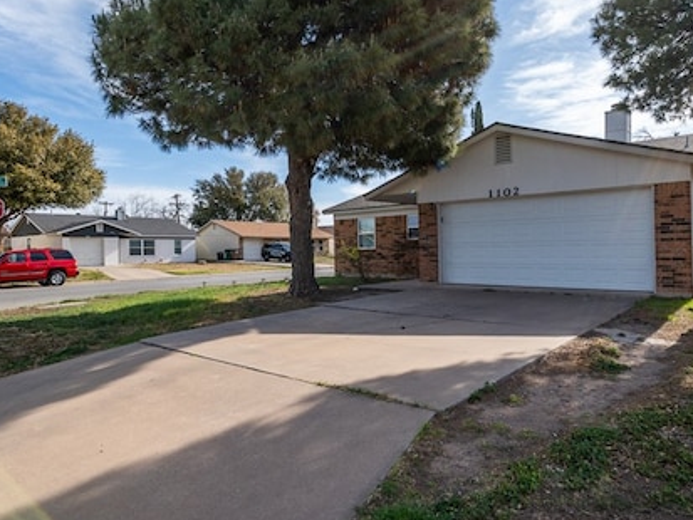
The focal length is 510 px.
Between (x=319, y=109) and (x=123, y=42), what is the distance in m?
3.72

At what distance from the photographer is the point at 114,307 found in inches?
455

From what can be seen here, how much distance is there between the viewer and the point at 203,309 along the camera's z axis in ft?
33.3

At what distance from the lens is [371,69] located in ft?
27.3

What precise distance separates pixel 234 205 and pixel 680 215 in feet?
165

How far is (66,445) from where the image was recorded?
385 centimetres

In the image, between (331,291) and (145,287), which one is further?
(145,287)

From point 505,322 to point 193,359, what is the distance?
4.67 meters

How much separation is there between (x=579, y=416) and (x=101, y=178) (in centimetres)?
3240

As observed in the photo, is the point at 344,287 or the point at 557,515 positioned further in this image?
the point at 344,287

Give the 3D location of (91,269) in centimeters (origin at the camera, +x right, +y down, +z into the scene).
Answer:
(-1655, 57, 3301)

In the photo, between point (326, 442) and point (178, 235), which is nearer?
point (326, 442)

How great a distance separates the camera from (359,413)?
4.12 m

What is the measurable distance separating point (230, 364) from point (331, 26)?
21.0 ft

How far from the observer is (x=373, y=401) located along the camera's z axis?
437cm

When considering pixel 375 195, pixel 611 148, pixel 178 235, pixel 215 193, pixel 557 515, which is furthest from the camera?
pixel 215 193

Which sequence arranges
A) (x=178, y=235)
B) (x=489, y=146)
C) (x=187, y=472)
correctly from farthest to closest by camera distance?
(x=178, y=235), (x=489, y=146), (x=187, y=472)

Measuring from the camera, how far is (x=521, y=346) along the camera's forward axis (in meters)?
6.21

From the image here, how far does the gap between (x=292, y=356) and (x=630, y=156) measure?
322 inches

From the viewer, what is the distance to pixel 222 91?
27.8ft

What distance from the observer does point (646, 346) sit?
247 inches

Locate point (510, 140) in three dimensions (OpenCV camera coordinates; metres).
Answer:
(3.87, -2.83, 11.85)

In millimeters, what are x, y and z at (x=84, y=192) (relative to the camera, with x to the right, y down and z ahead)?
(-15219, -3976, 29471)
